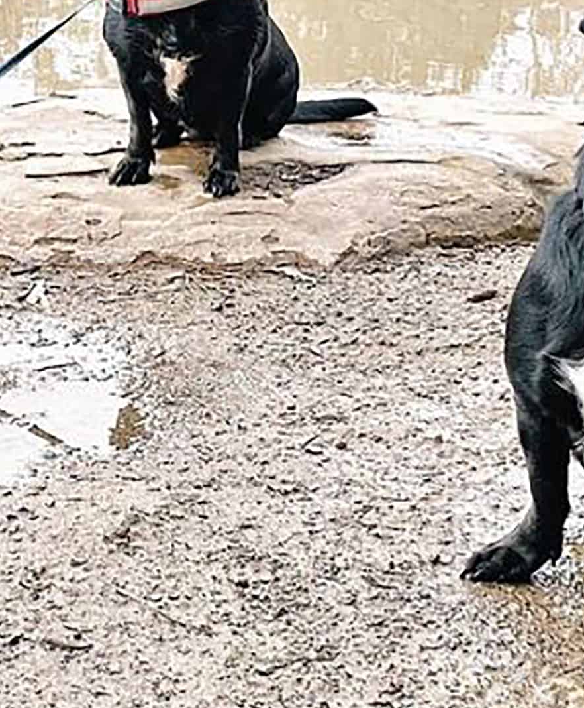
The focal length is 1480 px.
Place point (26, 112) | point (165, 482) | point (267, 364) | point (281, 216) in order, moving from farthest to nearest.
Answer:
point (26, 112) → point (281, 216) → point (267, 364) → point (165, 482)

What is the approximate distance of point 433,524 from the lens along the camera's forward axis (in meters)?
3.21

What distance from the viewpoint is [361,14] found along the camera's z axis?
9.24 meters

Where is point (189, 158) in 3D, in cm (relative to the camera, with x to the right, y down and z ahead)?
(-38, -72, 543)

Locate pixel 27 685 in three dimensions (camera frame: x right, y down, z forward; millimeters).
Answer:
(-466, 584, 2659)

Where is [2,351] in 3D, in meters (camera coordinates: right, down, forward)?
(-0.81, -0.01, 4.18)

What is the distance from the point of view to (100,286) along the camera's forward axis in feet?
15.2

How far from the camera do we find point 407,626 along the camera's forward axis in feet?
9.28

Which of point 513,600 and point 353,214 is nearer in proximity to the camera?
point 513,600

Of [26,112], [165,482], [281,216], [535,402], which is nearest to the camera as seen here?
[535,402]

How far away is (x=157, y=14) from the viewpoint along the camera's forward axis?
195 inches

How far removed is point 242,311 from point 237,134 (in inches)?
36.4

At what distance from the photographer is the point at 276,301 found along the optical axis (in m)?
4.52

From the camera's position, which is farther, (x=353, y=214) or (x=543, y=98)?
(x=543, y=98)

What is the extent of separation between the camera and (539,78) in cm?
803

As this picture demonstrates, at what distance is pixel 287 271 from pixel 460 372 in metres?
0.89

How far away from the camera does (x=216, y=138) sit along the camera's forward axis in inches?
202

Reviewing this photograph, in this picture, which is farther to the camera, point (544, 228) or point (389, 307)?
point (389, 307)

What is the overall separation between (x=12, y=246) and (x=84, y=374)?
0.95m

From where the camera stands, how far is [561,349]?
2.69m

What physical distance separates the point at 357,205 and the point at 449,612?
2.34 meters

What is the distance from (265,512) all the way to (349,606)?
0.44m

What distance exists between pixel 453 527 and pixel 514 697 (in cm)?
63
